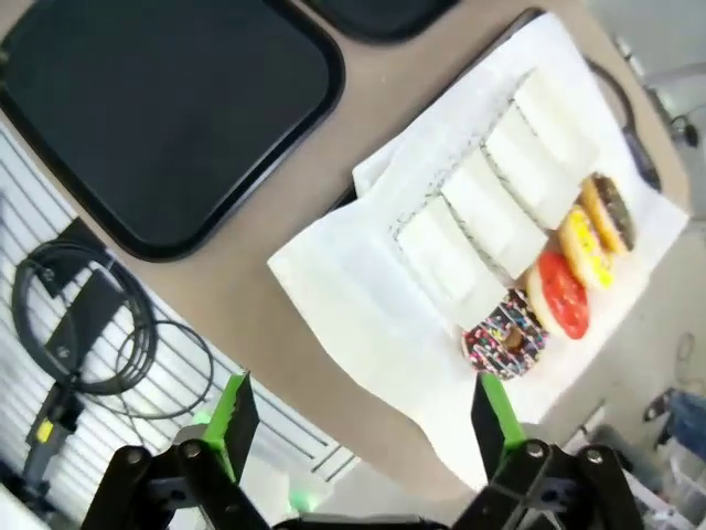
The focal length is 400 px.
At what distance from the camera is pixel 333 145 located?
358 millimetres

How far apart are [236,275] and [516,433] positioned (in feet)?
1.028

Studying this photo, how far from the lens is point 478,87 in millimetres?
349

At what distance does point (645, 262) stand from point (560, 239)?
170 mm

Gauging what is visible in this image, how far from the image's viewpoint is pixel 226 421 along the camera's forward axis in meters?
0.105

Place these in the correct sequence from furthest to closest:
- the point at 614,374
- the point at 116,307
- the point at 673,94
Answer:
the point at 673,94 → the point at 614,374 → the point at 116,307

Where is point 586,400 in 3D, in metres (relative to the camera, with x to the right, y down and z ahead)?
(0.381, 0.209, 0.555)

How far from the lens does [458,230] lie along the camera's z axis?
0.346 m

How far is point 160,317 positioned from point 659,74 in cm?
221.1

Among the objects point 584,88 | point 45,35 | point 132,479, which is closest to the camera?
point 132,479

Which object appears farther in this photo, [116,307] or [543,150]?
[116,307]

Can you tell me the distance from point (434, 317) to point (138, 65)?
384 mm

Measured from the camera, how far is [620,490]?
6.8cm

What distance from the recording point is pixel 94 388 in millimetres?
498

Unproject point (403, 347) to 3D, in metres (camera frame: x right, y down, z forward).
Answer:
(0.051, 0.076, 0.404)

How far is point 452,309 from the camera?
0.364 m

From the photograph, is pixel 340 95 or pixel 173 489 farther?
pixel 340 95

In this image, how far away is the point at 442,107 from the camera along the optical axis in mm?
342

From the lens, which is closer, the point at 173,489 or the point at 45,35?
the point at 173,489

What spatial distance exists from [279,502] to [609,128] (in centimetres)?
76.5

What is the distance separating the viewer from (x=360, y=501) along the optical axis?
0.675 m

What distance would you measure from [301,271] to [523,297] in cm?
22.0

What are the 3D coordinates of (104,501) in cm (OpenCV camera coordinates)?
(-5.6, 5.1, 6.6)
